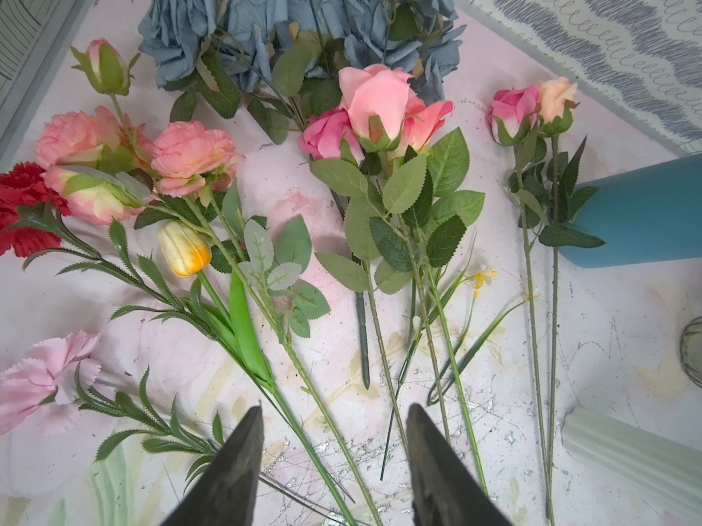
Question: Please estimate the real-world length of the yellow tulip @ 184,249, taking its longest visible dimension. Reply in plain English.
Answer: 4.3 centimeters.

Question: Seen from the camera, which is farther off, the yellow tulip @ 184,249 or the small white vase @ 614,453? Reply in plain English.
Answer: It would be the small white vase.

